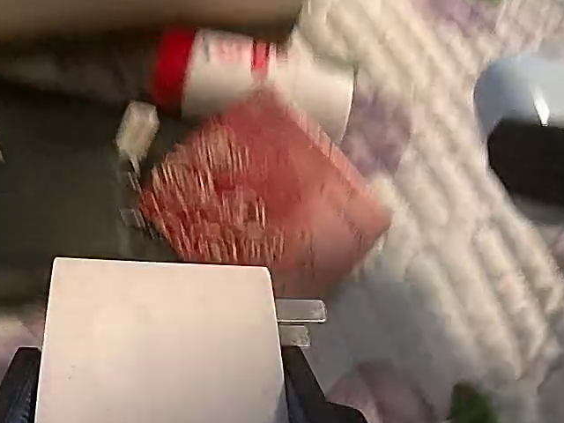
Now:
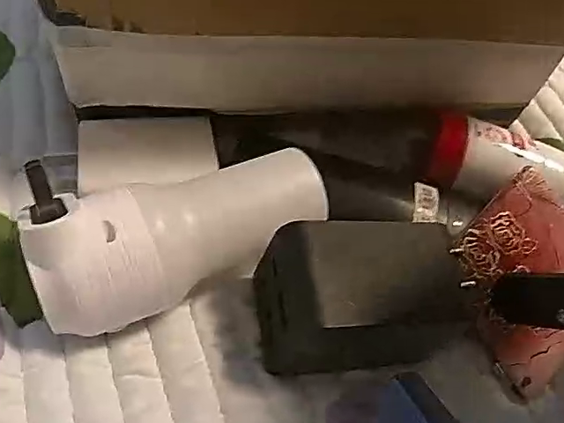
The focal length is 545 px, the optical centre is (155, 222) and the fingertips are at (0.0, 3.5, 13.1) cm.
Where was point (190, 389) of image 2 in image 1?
out of view
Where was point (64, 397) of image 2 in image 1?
out of view
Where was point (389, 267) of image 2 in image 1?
[32, 199]
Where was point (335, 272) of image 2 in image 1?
out of view
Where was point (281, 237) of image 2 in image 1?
out of view
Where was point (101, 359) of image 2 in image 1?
out of view
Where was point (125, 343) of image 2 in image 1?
out of view
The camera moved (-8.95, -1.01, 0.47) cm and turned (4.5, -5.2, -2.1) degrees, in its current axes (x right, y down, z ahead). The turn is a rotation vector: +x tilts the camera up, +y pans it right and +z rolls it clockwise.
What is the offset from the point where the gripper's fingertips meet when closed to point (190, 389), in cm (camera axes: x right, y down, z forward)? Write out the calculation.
Match in image 1: out of view, so can't triangulate
Depth by eye ≈ 15.8 cm
Right of the camera ≈ 1.1 cm
Down from the camera ≈ 5.0 cm
From the fingertips = (right, down, depth) - fingertips = (1.1, 5.0, 15.8) - (0.0, 3.5, 13.1) = (1.1, 1.5, 2.7) cm
Between the fingers? no
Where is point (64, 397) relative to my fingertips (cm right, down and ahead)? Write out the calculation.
Match in image 1: out of view, so can't triangulate
Depth by eye ≈ 15.4 cm
Right of the camera ≈ -2.7 cm
Down from the camera ≈ 5.2 cm
From the fingertips = (right, down, depth) - fingertips = (-2.7, 5.2, 15.4) - (0.0, 3.5, 13.1) = (-2.7, 1.7, 2.3) cm
Between the fingers? no
